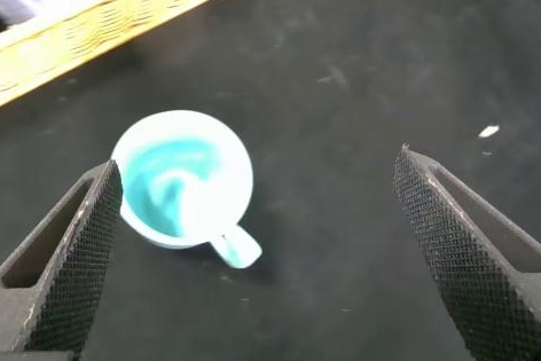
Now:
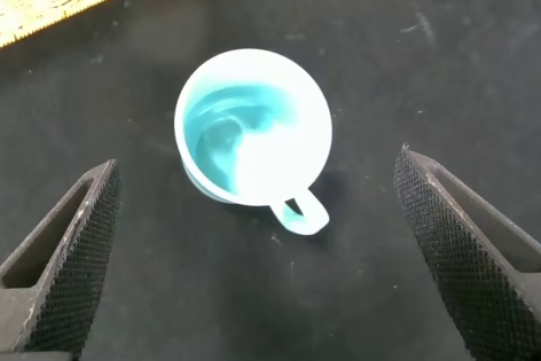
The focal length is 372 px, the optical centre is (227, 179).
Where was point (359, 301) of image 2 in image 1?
[310, 328]
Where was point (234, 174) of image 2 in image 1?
[180, 221]
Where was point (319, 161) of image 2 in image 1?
[244, 199]
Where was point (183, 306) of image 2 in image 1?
[142, 353]
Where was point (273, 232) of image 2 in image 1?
[222, 272]
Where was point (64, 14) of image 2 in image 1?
[15, 94]
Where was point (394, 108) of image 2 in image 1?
[319, 147]
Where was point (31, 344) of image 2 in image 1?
on the gripper
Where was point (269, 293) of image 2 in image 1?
[224, 331]
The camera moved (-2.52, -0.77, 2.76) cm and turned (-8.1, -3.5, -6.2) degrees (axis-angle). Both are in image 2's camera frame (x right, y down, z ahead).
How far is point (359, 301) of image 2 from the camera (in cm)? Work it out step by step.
Match in image 1: (310, 328)
Lens distortion: small
With the camera's turn undone = (310, 328) rotated by (8.1, 3.5, 6.2) degrees = (316, 280)
Disparity in x = 316 - 359 = -43 px
Pixels from centre = 316 - 227 = 89 px
Depth = (focal length * move right - pixels from centre * move ahead) / disparity = (372 * (-2.52) - 89 * 2.76) / (-43) = (-937.44 - 245.64) / (-43) = -1183.08 / (-43) = 27.5 cm
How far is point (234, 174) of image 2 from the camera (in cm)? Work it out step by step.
Match in image 1: (180, 221)
Lens distortion: small
With the camera's turn undone = (180, 221) rotated by (8.1, 3.5, 6.2) degrees = (202, 164)
Disparity in x = 202 - 234 = -32 px
Pixels from centre = 202 - 227 = -25 px
Depth = (focal length * move right - pixels from centre * move ahead) / disparity = (372 * (-2.52) - (-25) * 2.76) / (-32) = (-937.44 - (-69)) / (-32) = -868.44 / (-32) = 27.1 cm
